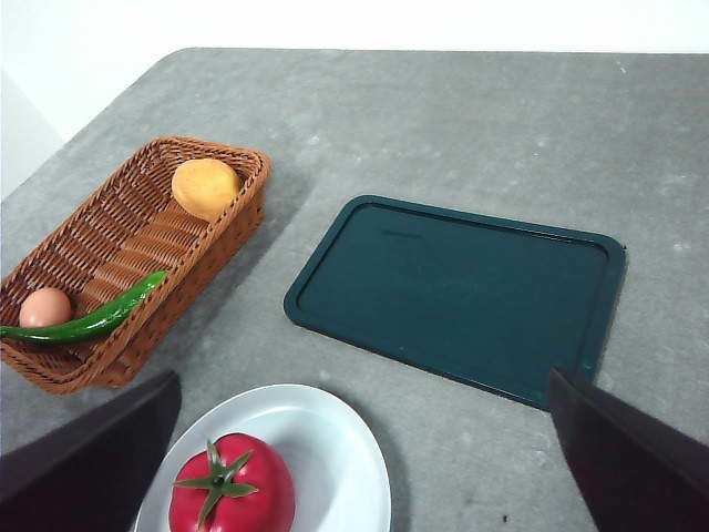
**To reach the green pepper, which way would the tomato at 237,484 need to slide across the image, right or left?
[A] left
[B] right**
A

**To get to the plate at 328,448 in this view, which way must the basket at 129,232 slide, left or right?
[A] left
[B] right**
B

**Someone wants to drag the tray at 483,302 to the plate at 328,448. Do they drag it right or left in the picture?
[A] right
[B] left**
B

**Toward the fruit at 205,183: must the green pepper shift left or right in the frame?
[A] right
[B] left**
A

